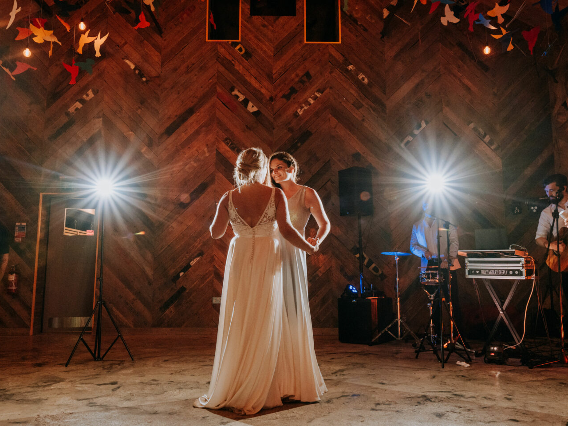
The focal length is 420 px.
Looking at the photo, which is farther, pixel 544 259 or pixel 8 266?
pixel 8 266

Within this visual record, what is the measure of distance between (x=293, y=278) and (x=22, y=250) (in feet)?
17.6

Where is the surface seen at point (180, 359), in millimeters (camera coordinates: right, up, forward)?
(-1095, -1545, 4436)

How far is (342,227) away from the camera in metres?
6.34

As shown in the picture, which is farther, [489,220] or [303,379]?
[489,220]

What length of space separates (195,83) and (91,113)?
1719mm

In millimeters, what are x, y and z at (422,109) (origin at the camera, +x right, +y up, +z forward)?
(2158, 1618, 6574)

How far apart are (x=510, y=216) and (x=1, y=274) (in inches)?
270

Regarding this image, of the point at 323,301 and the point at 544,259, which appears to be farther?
the point at 323,301

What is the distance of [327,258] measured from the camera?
6312 mm

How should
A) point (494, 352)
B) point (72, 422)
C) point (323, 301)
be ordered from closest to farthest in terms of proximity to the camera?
point (72, 422) < point (494, 352) < point (323, 301)

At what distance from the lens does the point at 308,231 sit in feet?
21.2

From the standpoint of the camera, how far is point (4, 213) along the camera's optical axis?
21.1 ft

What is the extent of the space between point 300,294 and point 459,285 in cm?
400

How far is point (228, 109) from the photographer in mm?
6620

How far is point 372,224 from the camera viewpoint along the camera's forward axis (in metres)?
6.37

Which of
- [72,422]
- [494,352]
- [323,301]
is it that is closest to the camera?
[72,422]

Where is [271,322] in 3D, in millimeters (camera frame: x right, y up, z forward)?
(-79, -703, 2703)

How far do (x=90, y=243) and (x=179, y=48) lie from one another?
343 cm

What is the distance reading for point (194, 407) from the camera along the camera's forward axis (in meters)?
2.71

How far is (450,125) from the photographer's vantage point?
6.52 m

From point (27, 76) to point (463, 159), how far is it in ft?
22.9

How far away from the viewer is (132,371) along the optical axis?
12.6 feet
